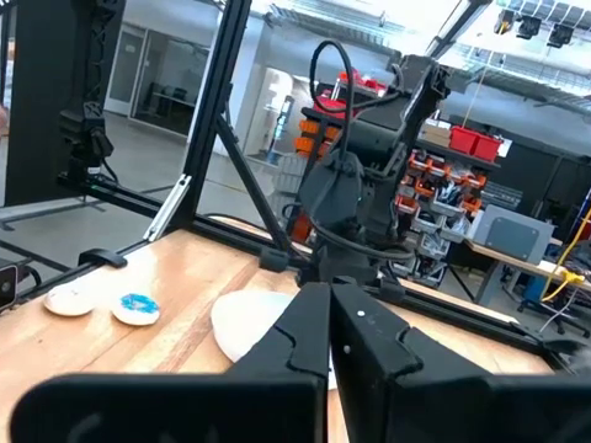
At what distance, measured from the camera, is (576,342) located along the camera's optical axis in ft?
2.325

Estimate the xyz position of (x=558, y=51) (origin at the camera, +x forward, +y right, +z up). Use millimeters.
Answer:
(3819, 2501, 1624)

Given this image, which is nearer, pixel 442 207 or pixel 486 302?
pixel 442 207

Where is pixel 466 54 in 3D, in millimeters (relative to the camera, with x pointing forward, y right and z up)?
(4243, 1804, 1767)

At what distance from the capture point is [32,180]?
2531 millimetres

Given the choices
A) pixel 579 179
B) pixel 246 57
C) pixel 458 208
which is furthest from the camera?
pixel 246 57

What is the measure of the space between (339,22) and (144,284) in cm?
453.1

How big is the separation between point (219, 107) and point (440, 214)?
5.760 ft

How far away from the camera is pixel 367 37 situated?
457.6 centimetres

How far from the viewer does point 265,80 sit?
4.728 metres

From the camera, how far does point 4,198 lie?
2.396 m

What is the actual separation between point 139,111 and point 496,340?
4682mm

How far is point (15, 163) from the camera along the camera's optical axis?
2389mm

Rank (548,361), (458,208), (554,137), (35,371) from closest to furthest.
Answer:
(35,371) → (548,361) → (458,208) → (554,137)

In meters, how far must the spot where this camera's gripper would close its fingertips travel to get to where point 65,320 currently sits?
0.388

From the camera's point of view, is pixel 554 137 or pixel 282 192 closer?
pixel 282 192

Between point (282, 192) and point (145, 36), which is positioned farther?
point (145, 36)

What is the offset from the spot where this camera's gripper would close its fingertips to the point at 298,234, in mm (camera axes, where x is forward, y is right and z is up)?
(2463, 9, -64)

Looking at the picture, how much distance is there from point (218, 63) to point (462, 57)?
14.127 ft

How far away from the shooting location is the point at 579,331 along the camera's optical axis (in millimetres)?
3437

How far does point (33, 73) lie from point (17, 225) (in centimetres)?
90.6

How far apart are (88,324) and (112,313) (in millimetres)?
33

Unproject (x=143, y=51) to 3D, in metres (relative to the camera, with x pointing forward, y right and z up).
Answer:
(4.502, -1.738, 1.946)

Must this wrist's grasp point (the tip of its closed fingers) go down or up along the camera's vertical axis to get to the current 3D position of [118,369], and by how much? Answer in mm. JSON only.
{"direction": "down", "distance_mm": 117}

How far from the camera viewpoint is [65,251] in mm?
2227

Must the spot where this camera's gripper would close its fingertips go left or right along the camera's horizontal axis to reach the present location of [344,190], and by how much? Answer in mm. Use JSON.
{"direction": "right", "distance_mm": 40}

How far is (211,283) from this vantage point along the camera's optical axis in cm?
58.6
